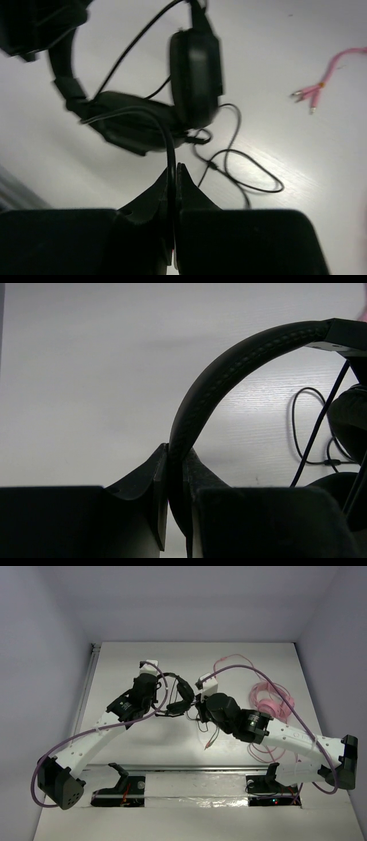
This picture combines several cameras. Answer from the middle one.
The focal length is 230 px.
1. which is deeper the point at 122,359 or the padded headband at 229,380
the point at 122,359
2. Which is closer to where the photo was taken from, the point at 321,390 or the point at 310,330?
the point at 310,330
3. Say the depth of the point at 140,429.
around 14.1 in
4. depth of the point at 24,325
around 15.8 in
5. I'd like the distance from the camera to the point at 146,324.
around 14.9 in
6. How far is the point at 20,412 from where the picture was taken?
around 15.0 in
